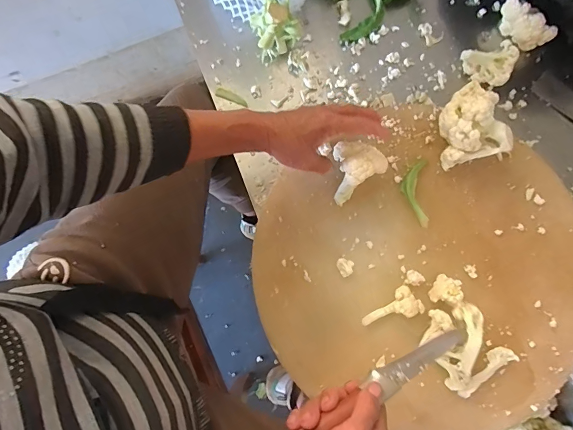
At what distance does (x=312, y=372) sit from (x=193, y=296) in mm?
568

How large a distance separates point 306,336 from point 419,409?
0.155 m

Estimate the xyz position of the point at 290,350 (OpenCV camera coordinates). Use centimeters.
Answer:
(0.5, 16.6, 44.5)

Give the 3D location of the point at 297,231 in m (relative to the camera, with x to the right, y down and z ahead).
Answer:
(0.014, 0.021, 0.469)

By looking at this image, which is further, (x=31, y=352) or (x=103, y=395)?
(x=103, y=395)

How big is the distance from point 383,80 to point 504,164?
20.5 cm

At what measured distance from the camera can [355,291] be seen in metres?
0.457

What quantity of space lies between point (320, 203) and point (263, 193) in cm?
8.7

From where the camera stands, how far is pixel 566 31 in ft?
1.739

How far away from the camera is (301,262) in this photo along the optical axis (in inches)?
18.25

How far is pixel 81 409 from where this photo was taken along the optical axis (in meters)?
0.228

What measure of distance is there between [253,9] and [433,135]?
1.093 ft

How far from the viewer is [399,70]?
1.776 ft

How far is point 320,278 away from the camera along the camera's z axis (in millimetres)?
461

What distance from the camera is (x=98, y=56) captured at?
783 mm

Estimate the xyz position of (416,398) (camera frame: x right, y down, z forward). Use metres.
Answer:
(0.155, 0.219, 0.433)

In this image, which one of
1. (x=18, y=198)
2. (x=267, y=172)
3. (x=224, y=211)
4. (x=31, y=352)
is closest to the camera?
(x=31, y=352)

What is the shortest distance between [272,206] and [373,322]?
0.638 feet

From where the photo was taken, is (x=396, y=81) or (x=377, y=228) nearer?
(x=377, y=228)

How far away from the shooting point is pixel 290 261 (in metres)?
0.464

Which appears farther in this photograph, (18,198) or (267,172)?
(267,172)

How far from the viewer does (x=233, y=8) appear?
0.560 meters

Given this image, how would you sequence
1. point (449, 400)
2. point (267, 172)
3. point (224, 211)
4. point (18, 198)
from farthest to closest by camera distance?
point (224, 211), point (267, 172), point (449, 400), point (18, 198)
